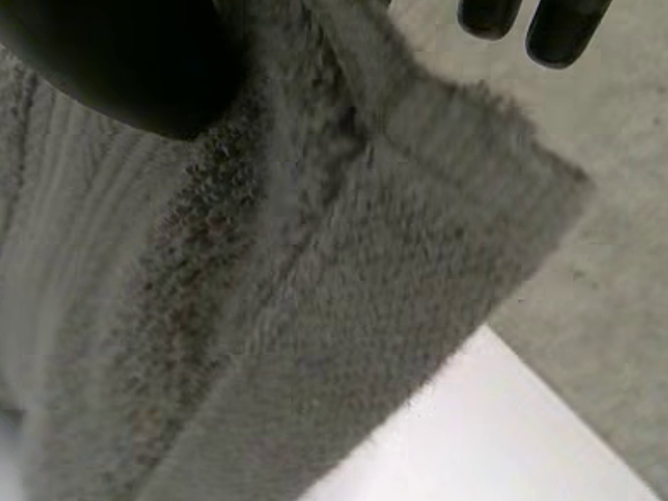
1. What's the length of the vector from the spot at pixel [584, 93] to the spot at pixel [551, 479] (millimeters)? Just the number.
354
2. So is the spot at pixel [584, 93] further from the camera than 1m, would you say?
No
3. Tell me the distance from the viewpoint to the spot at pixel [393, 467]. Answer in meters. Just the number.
0.471
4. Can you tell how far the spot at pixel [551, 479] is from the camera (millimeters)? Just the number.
584
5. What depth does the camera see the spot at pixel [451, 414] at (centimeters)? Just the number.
56.6
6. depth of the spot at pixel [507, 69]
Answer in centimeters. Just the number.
68.6
